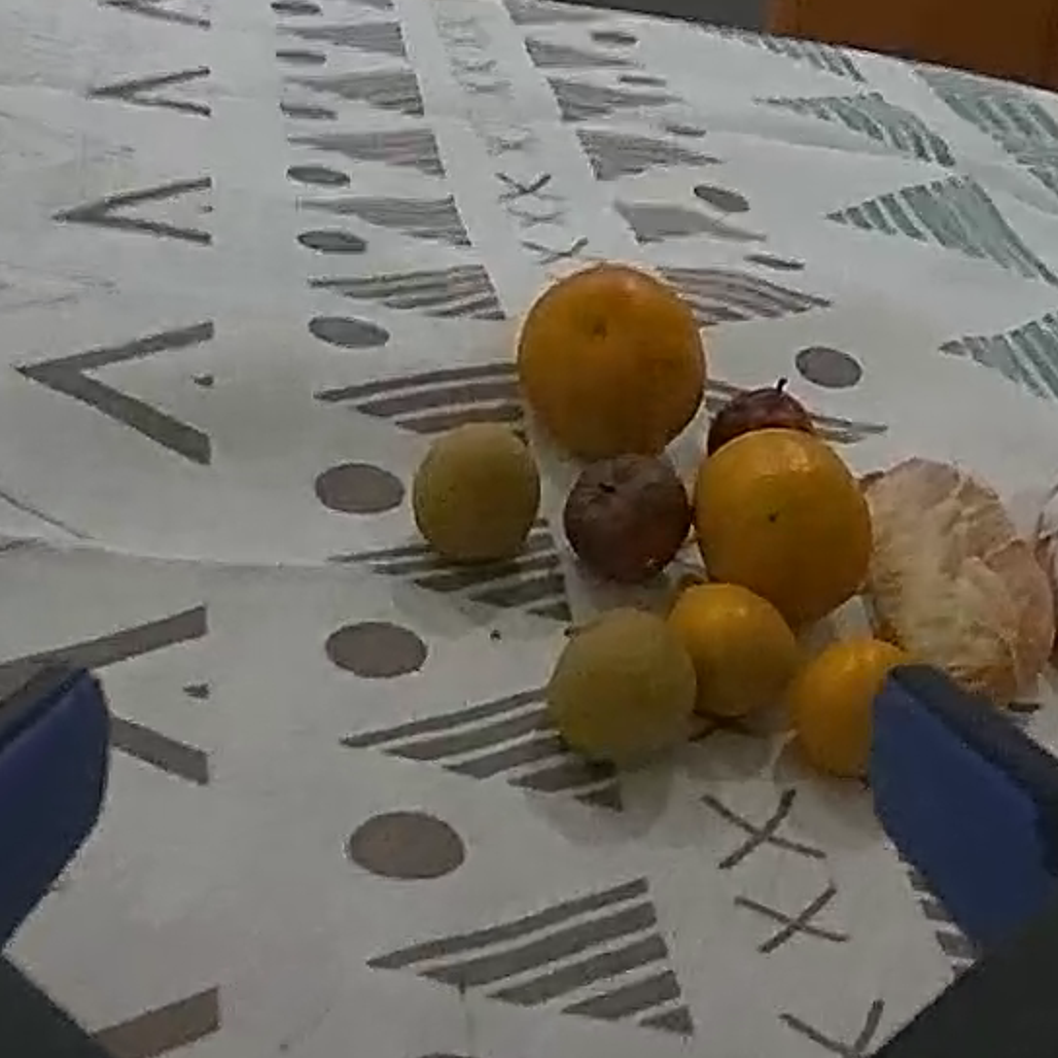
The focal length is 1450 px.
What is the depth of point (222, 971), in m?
0.198
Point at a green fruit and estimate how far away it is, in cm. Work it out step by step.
Location: (471, 489)
Opposite edges: (476, 424), (476, 561)
Size in pixels = 561 - 424 = 137 px
Actual size ~ 2.7 cm
Distance from the camera = focal length * actual size / size in pixels = 1450 * 2.7 / 137 = 28.6 cm
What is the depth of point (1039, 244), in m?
0.473
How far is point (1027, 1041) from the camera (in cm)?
6.5
